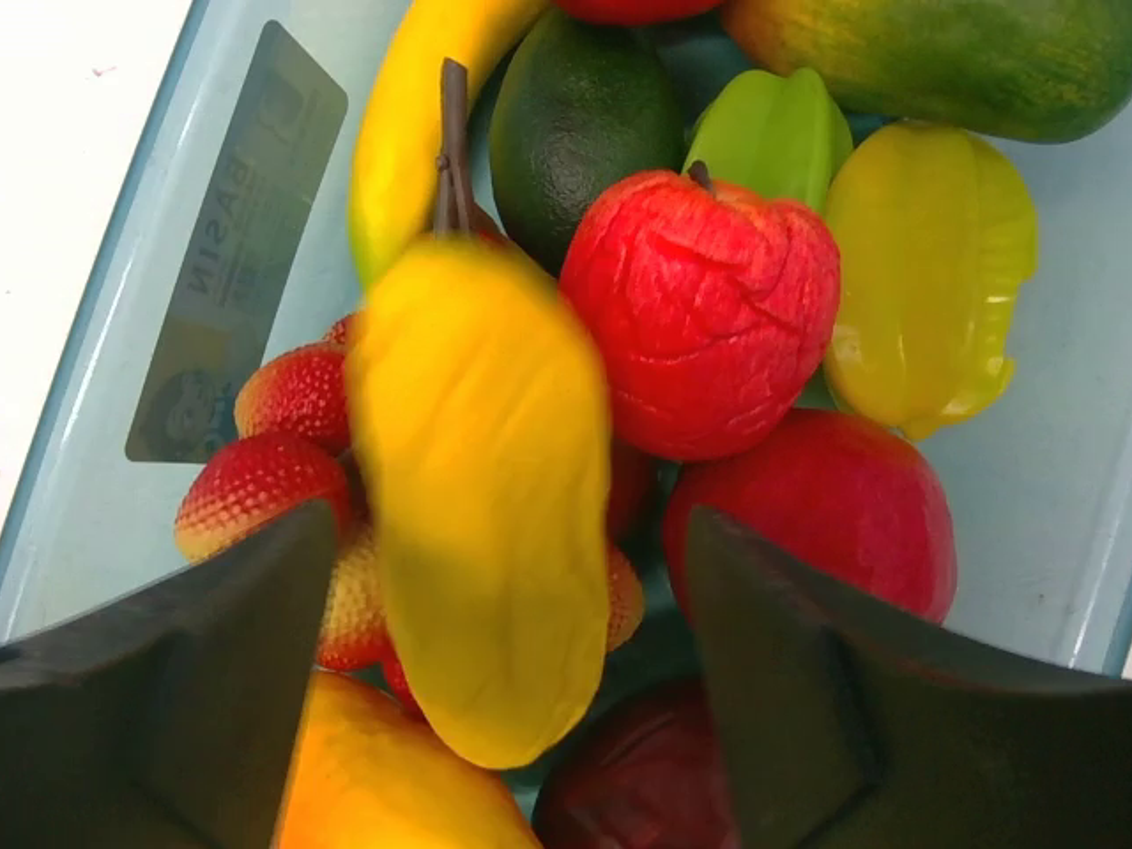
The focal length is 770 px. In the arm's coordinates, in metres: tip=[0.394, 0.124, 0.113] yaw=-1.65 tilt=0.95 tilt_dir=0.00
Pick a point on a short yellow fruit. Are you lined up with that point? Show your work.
Short yellow fruit: pixel (487, 513)
Going straight down, the gripper lands at: (511, 516)
Gap right in the image ≈ -0.005 m
Gap up in the image ≈ 0.001 m
Image right, in the arm's axes = (cos(yaw), sin(yaw)) = (cos(-1.65), sin(-1.65)) = (-0.079, -0.997)
Image up, in the arm's axes = (-sin(yaw), cos(yaw)) = (0.997, -0.079)
Move = gap right × image right + gap up × image up = -0.005 × (-0.079, -0.997) + 0.001 × (0.997, -0.079) = (0.001, 0.005) m
New position = tip + move = (0.394, 0.124) + (0.001, 0.005) = (0.395, 0.129) m
Distance to move = √(0.001² + 0.005²) = 0.005 m
Lined up (within 0.02 m)? 0.005 < 0.02, so yes
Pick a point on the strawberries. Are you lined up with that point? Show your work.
Strawberries: pixel (292, 398)
Going straight down, the gripper lands at: (511, 516)
Gap right in the image ≈ -0.057 m
Gap up in the image ≈ 0.028 m
Image right, in the arm's axes = (cos(yaw), sin(yaw)) = (cos(-1.65), sin(-1.65)) = (-0.079, -0.997)
Image up, in the arm's axes = (-sin(yaw), cos(yaw)) = (0.997, -0.079)
Move = gap right × image right + gap up × image up = -0.057 × (-0.079, -0.997) + 0.028 × (0.997, -0.079) = (0.032, 0.055) m
New position = tip + move = (0.394, 0.124) + (0.032, 0.055) = (0.426, 0.179) m
Distance to move = √(0.032² + 0.055²) = 0.064 m
Lined up (within 0.02 m)? 0.064 ≥ 0.02, so no
